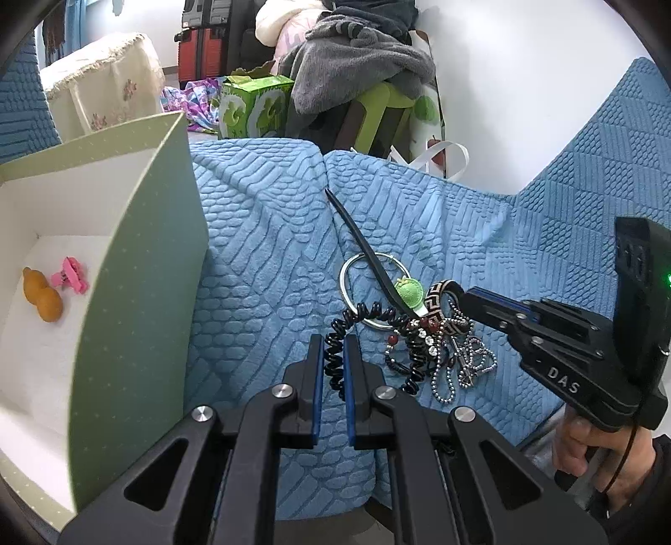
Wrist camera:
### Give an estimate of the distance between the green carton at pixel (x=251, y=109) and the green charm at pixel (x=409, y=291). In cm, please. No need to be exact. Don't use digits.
Fifty-nine centimetres.

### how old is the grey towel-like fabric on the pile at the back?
Can't tell from a photo.

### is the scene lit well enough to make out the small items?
Yes, the lighting is bright and even enough to see the small items clearly.

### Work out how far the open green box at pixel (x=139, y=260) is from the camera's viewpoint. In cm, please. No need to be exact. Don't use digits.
Seven centimetres.

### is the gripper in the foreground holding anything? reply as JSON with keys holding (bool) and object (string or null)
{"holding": false, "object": null}

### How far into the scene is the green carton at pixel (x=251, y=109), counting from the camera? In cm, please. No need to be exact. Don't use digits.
Fifty-two centimetres.

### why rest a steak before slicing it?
Resting lets the juices settle back into the meat, so less runs out when you cut it.

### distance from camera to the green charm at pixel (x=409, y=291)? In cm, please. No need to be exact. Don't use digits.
Nineteen centimetres.

